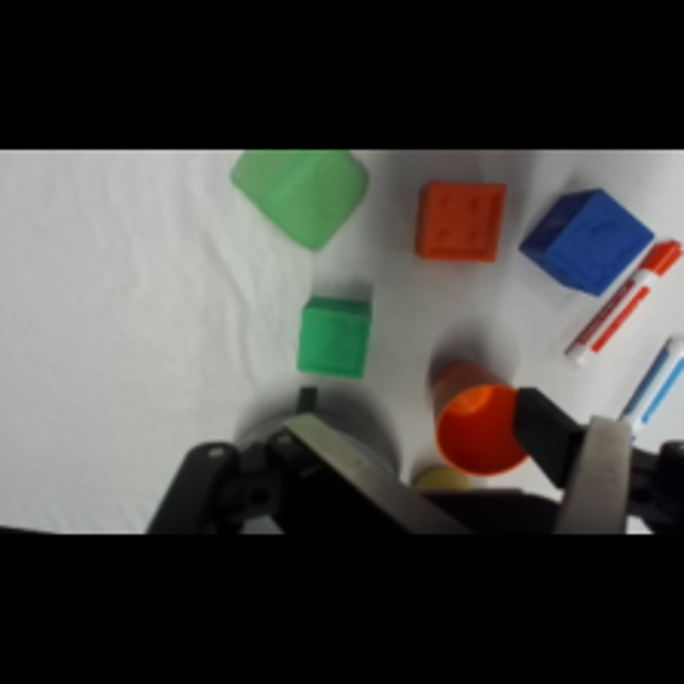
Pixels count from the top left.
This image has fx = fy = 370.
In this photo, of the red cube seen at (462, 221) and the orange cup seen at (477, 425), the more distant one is the orange cup.
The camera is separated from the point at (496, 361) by 14 inches.
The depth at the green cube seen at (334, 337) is 12 inches.
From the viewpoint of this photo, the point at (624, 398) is 14 inches away.
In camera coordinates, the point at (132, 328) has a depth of 14 inches.
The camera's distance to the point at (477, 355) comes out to 14 inches.
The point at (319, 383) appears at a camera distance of 15 inches.
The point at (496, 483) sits 15 inches from the camera.
